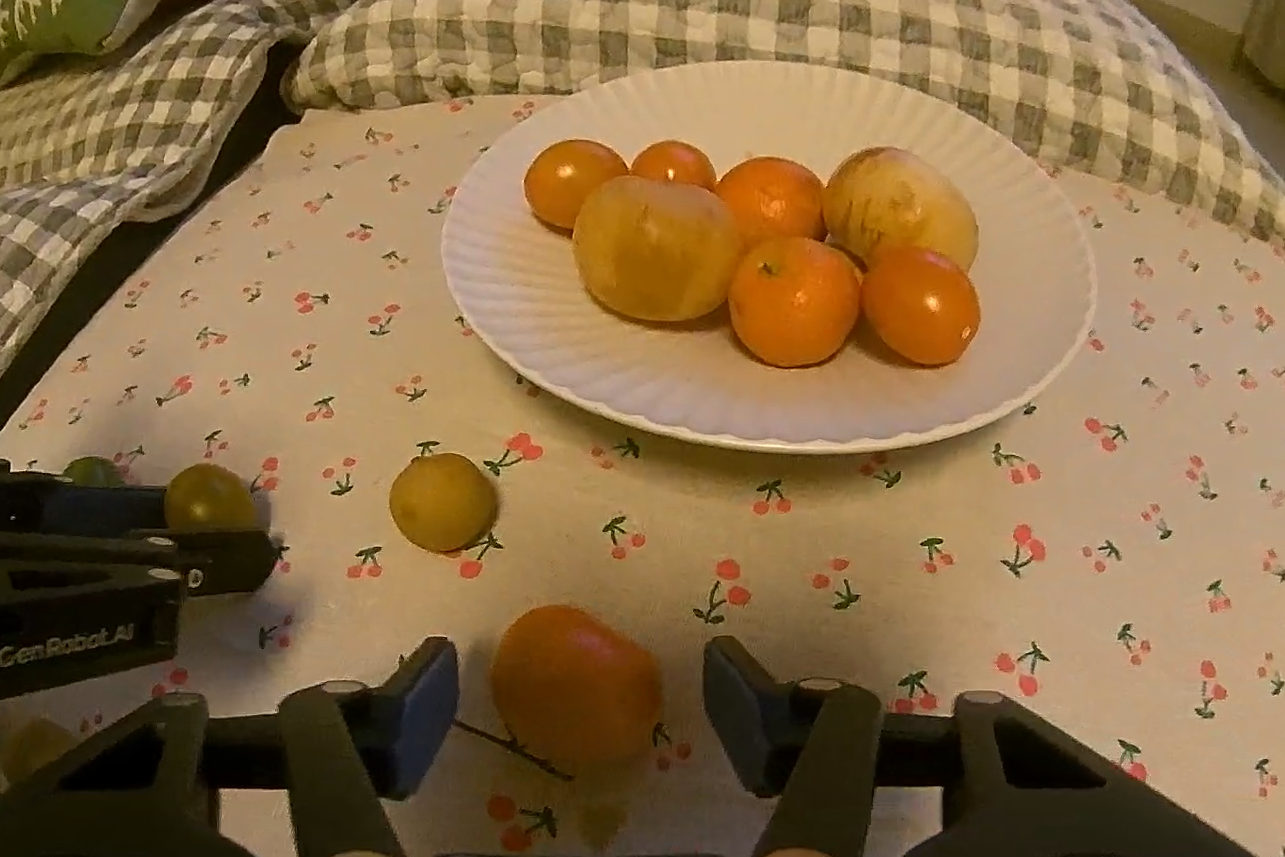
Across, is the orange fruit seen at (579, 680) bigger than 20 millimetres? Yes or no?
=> yes
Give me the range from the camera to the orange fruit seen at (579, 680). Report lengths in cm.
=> 14.8
